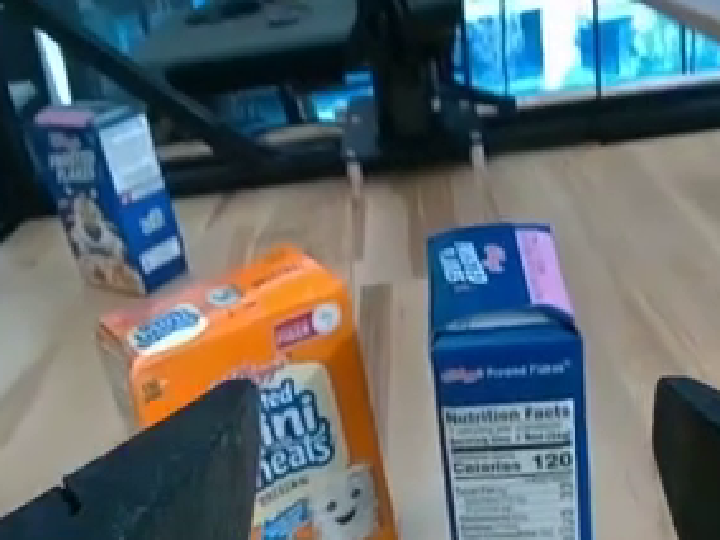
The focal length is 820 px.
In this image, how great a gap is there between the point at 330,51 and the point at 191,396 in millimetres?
876

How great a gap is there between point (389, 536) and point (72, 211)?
37.5 centimetres

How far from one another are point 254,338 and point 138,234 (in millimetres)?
330

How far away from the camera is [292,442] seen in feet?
0.876

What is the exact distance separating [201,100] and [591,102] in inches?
21.57

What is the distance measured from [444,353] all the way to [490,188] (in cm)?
45.2

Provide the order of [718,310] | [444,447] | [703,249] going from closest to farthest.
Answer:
[444,447]
[718,310]
[703,249]

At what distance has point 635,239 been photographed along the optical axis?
534mm

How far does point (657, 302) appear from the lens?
0.459 meters

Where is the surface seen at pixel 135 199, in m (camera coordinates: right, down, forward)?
(-0.147, -0.047, 0.549)

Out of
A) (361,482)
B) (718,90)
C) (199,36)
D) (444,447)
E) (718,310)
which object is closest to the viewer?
(444,447)

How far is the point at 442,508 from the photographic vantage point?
339 millimetres

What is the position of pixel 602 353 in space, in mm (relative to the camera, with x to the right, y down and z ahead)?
(125, 43, 421)

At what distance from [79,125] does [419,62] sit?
29.6 cm

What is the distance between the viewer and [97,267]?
0.589 m

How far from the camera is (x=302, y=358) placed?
0.261m

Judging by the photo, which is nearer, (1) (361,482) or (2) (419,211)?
(1) (361,482)

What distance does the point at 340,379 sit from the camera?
0.887 ft

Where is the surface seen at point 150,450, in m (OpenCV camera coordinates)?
(-0.021, 0.018, 0.084)

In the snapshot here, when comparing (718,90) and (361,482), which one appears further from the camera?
(718,90)

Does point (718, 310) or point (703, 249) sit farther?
point (703, 249)

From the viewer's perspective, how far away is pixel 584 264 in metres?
0.516

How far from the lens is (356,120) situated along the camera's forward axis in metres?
0.777
